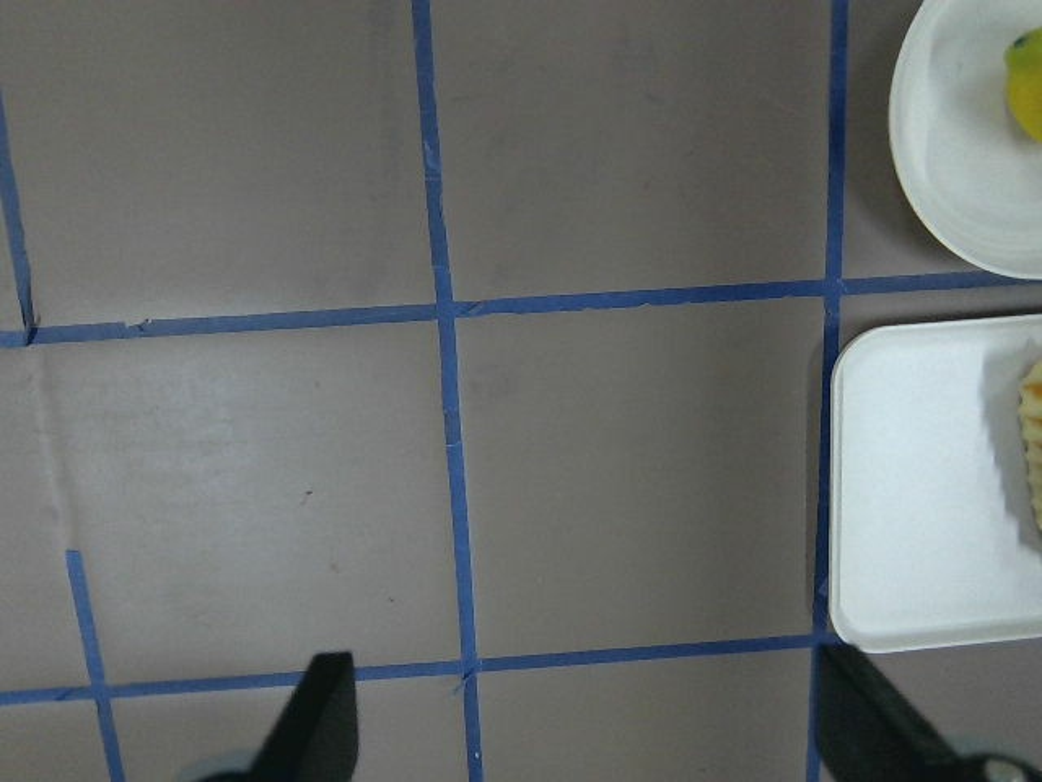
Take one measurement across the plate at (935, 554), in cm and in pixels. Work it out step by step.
True span ≈ 22.2 cm
Edge pixels: (936, 323), (936, 645)
Span in the image = 645 - 323 = 322 px
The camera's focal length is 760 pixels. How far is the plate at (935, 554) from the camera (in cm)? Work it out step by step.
Depth = focal length × true span / span in the image = 760 × 22.2 / 322 = 52.4 cm
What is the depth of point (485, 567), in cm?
49.4
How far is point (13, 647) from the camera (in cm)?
49.1
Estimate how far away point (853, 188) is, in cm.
45.4
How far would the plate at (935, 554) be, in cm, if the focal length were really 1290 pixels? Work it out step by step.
Depth = focal length × true span / span in the image = 1290 × 22.2 / 322 = 88.9 cm
